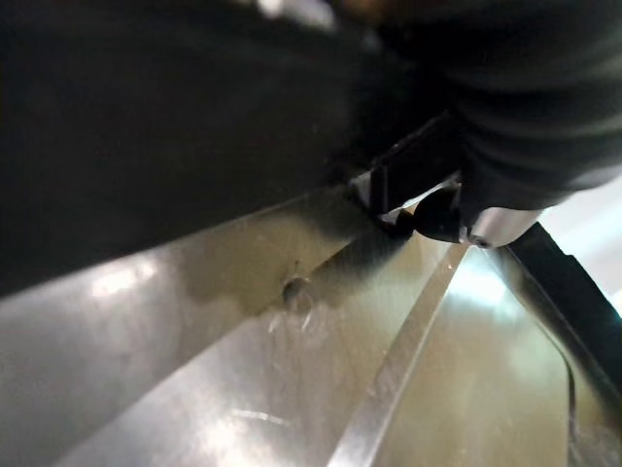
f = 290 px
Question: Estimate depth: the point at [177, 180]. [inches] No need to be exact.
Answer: 3 inches or so.

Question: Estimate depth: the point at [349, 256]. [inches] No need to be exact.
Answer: 4 inches or so.

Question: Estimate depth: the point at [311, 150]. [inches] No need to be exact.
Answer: 4 inches or so.

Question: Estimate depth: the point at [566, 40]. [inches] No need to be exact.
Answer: 2 inches or so.

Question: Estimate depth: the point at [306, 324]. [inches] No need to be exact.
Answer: 4 inches or so.

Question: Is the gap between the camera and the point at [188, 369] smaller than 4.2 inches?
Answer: Yes.

